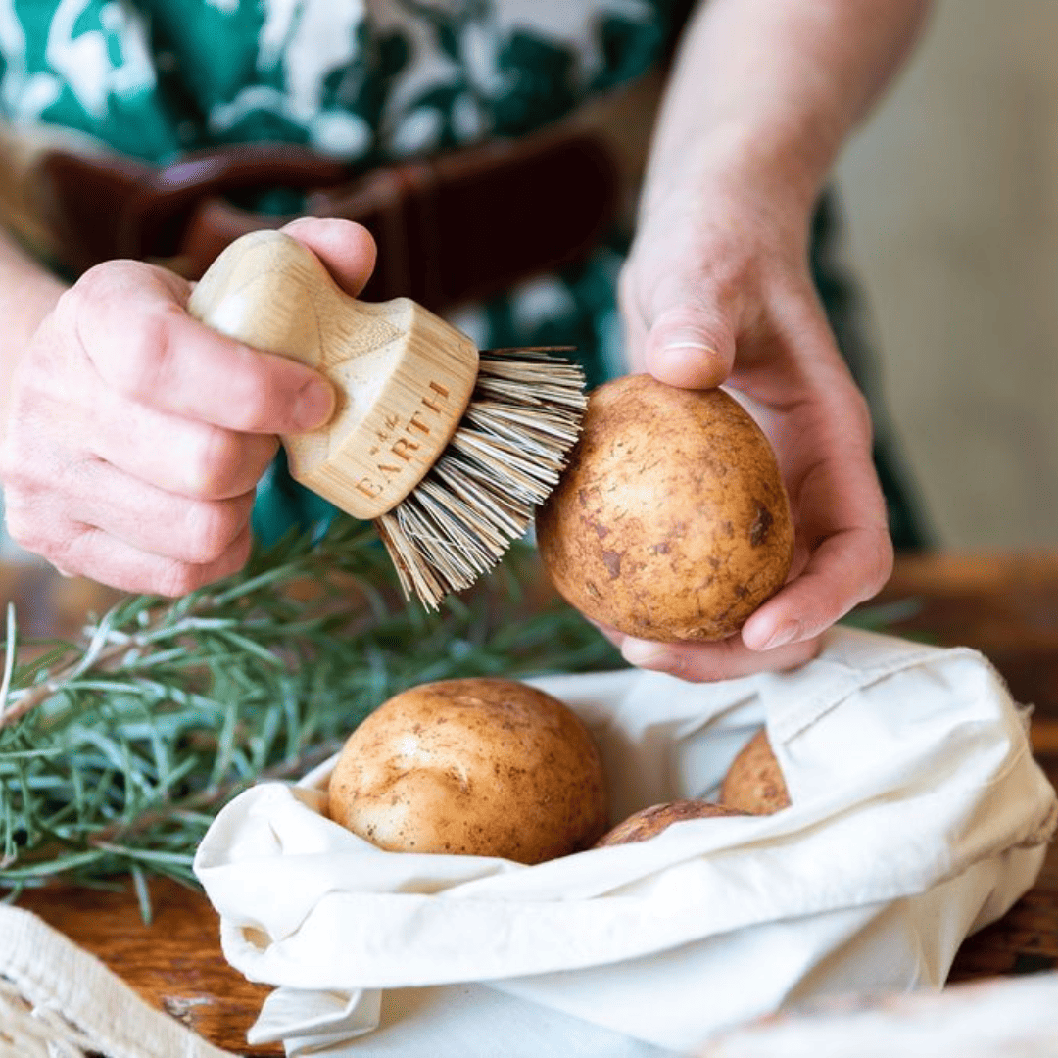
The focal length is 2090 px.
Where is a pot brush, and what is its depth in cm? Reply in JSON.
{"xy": [405, 411], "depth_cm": 49.4}
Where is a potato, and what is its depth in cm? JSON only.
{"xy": [472, 772], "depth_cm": 50.8}
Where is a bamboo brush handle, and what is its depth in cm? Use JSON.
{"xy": [360, 361], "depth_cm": 49.4}
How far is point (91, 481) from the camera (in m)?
0.526
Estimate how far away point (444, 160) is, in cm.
73.0
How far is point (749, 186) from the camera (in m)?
0.633
